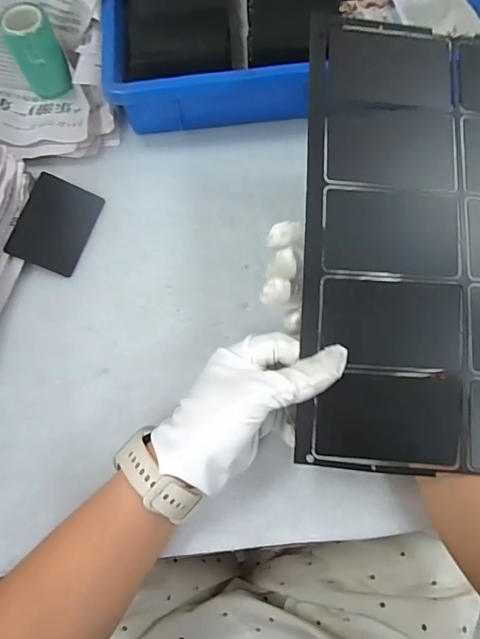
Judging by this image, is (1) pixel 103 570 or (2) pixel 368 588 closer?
(1) pixel 103 570

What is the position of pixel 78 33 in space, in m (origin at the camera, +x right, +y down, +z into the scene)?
(-0.154, -0.273, 0.401)

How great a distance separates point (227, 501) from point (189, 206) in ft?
0.84

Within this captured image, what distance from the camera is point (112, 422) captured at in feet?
1.06

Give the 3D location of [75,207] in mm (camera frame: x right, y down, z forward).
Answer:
(-148, -100, 373)

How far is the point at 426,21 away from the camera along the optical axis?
0.46 m

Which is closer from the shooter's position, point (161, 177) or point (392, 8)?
point (161, 177)

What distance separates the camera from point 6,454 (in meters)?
0.30

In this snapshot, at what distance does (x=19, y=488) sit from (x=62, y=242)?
0.666ft

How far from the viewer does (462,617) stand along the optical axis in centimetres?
35.3

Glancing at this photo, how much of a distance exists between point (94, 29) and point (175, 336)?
29.8cm

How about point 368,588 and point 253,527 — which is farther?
point 368,588

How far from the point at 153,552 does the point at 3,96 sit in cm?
43.5

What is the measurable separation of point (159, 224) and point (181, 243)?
0.091ft

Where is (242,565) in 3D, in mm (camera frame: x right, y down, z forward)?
(3, 304, 508)

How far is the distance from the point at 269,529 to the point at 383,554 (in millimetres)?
147

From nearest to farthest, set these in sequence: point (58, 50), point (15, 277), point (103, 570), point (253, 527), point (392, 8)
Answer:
point (103, 570)
point (253, 527)
point (15, 277)
point (58, 50)
point (392, 8)

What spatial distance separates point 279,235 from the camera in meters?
0.28

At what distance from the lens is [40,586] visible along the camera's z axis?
0.24 meters

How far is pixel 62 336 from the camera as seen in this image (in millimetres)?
338

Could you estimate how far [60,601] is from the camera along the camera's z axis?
0.23m

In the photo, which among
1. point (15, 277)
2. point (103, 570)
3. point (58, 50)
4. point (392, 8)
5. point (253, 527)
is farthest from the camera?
point (392, 8)

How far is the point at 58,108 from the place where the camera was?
0.41 meters
